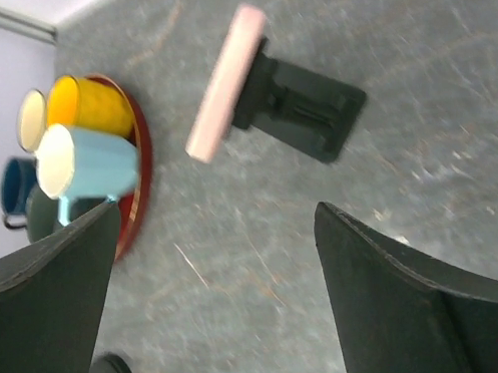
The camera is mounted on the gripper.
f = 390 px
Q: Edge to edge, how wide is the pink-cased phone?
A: 14 millimeters or so.
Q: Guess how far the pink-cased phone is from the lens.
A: Its depth is about 169 millimeters.
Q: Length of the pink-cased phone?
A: 72 millimeters, roughly.
